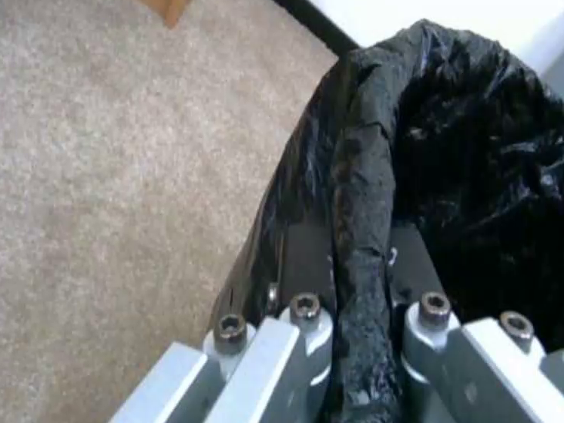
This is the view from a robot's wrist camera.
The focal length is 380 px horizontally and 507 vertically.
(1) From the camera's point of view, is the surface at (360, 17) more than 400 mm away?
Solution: yes
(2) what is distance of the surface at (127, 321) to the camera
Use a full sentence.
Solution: From where the picture was taken, the surface at (127, 321) is about 382 mm away.
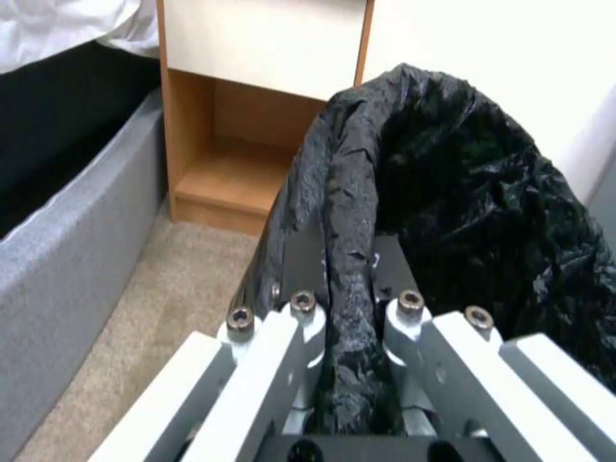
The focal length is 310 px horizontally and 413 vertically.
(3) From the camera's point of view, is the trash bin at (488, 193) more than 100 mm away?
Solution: yes
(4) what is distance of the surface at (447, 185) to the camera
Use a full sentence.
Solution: From where the picture was taken, the surface at (447, 185) is about 206 mm away.
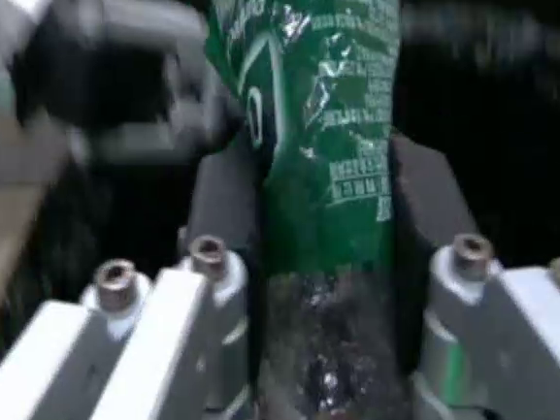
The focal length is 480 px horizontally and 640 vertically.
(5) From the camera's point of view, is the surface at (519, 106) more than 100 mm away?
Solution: yes
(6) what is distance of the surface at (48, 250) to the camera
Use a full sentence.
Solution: From where the picture was taken, the surface at (48, 250) is about 188 mm away.
